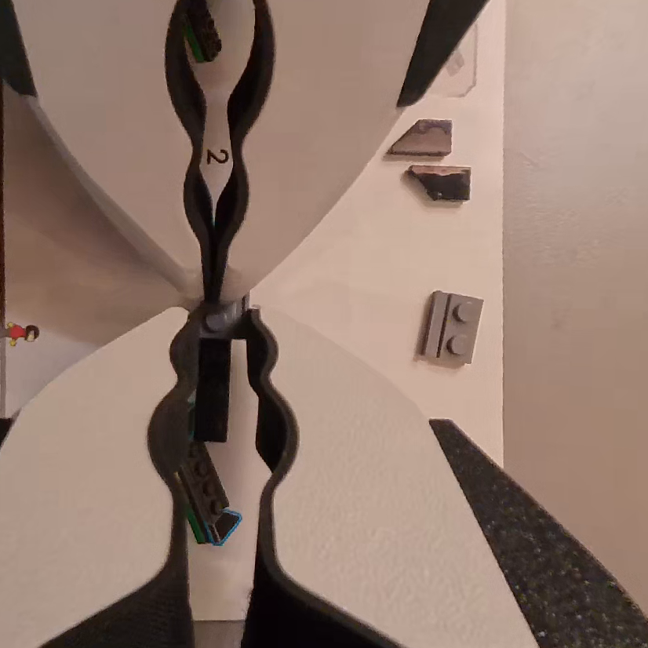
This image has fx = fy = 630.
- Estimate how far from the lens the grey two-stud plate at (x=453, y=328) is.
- approximately 16.2 centimeters
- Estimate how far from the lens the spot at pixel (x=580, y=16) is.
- approximately 17.4 centimeters
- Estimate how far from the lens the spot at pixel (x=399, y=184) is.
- approximately 16.3 centimeters
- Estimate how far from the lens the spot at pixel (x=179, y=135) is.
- approximately 10.2 centimeters
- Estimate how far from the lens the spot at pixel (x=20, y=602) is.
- approximately 6.2 centimeters
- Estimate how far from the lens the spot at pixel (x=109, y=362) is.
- approximately 10.3 centimeters
